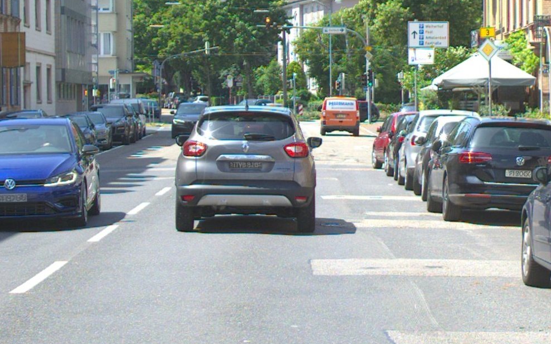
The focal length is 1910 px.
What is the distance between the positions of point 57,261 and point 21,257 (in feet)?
4.16

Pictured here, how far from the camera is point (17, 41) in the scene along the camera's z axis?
227 ft

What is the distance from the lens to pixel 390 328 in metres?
13.8

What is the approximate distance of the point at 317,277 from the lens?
18.0 metres

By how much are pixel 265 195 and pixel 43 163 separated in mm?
3886

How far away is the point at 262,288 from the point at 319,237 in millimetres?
6617

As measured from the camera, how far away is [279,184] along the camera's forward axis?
22862 millimetres

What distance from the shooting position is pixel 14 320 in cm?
1401

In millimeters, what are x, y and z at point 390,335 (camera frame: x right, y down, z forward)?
(814, 1144, 13506)

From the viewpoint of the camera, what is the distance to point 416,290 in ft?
54.8

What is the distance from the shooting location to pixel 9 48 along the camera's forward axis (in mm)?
68977

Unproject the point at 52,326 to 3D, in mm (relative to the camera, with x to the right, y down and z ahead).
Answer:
(-1599, 1103, 13785)

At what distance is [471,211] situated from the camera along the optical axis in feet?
85.2

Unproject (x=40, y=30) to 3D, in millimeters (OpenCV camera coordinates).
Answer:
(-9270, -5562, 75633)

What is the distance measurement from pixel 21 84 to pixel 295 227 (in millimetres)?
47268

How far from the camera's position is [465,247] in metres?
22.2
